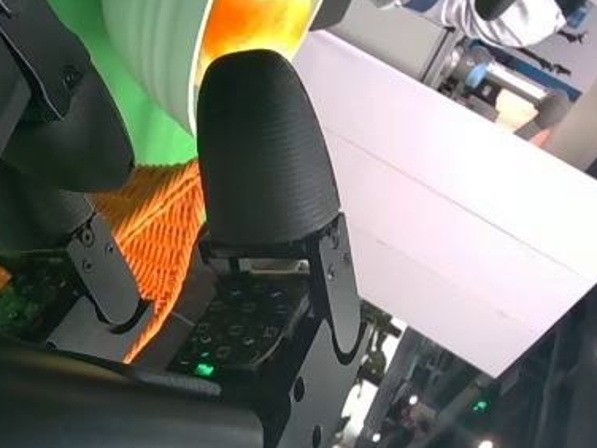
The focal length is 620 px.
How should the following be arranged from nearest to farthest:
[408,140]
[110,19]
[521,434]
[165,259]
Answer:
1. [110,19]
2. [165,259]
3. [408,140]
4. [521,434]

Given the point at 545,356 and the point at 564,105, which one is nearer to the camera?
the point at 564,105

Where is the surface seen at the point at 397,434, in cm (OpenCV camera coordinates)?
(82.9, 176.4, 507.9)

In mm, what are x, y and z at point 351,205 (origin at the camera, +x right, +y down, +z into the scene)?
(226, -74, 2690)

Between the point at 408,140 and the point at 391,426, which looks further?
the point at 391,426

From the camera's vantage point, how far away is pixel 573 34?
438.4 centimetres

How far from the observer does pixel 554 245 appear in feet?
8.179

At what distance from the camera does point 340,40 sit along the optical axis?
8.037 feet

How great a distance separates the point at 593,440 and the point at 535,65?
101.30 inches

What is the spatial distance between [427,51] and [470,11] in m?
1.572

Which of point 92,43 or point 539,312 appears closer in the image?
point 92,43

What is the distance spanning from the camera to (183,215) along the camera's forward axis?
0.530 metres

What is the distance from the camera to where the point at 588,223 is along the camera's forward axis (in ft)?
7.919

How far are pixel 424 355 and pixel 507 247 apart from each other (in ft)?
8.872

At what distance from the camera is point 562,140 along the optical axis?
17.584 feet

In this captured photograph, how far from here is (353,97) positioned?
249.9 cm

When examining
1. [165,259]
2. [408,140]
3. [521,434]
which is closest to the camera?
[165,259]

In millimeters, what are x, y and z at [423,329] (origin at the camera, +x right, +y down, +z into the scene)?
(576, 493, 2865)

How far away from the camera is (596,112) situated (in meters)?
5.211

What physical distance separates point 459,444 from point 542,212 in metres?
3.218

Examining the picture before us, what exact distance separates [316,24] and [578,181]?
5.570 feet

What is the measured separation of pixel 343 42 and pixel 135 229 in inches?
86.33

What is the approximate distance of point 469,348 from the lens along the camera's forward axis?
2842 millimetres
